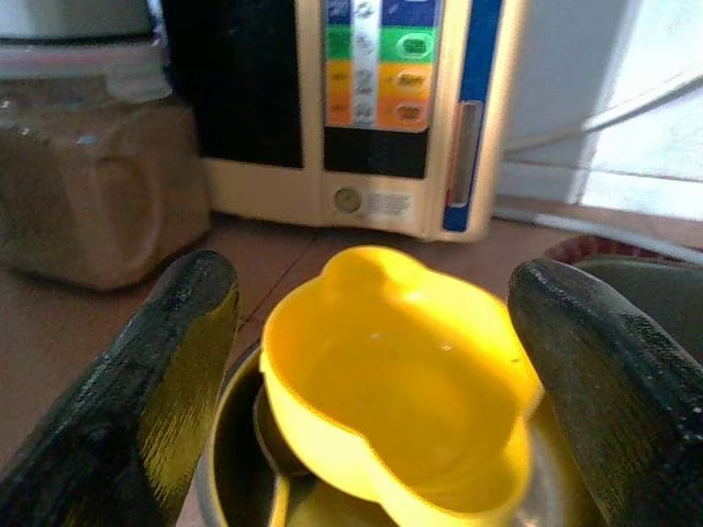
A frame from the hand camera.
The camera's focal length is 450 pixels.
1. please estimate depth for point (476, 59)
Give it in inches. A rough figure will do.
10 in.
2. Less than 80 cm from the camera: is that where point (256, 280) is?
Yep.
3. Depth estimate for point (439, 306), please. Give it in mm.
212 mm.
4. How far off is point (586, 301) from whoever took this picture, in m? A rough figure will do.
0.08 m.
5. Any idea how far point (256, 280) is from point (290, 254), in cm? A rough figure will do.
4 cm.
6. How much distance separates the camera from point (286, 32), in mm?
277 mm.
